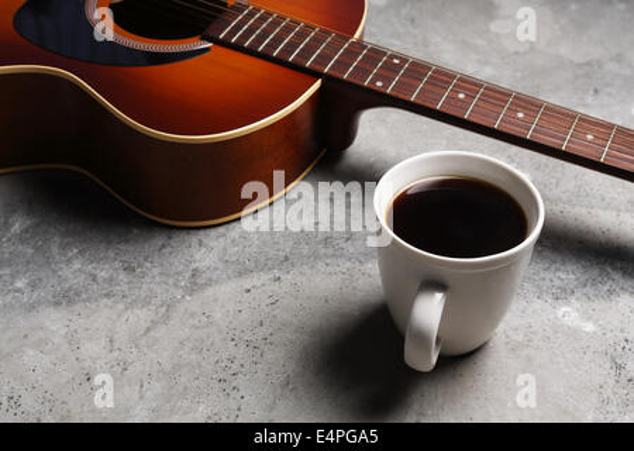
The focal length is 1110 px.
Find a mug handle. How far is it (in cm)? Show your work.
Position in the image: (424, 327)
Edges: (417, 369), (431, 285)
Apparent size = sqrt((431 - 417)^2 + (369 - 285)^2) = 85 px
Actual size ≈ 4.5 cm
Distance = focal length * actual size / apparent size = 1110 * 4.5 / 85 = 58.8 cm
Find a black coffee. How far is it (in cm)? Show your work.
Position in the image: (458, 217)
Edges: (390, 212), (527, 226)
Apparent size = sqrt((527 - 390)^2 + (226 - 212)^2) = 138 px
Actual size ≈ 7.6 cm
Distance = focal length * actual size / apparent size = 1110 * 7.6 / 138 = 61.1 cm
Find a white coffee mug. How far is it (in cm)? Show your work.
Position in the image: (450, 282)
Edges: (430, 369), (472, 155)
Apparent size = sqrt((472 - 430)^2 + (369 - 155)^2) = 218 px
Actual size ≈ 11.8 cm
Distance = focal length * actual size / apparent size = 1110 * 11.8 / 218 = 60.1 cm
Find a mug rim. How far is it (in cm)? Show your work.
Position in the image: (476, 258)
Edges: (375, 198), (543, 221)
Apparent size = sqrt((543 - 375)^2 + (221 - 198)^2) = 170 px
Actual size ≈ 8.9 cm
Distance = focal length * actual size / apparent size = 1110 * 8.9 / 170 = 58.1 cm
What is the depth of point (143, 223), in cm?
75.7
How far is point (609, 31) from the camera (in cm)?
92.2
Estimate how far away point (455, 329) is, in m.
0.62
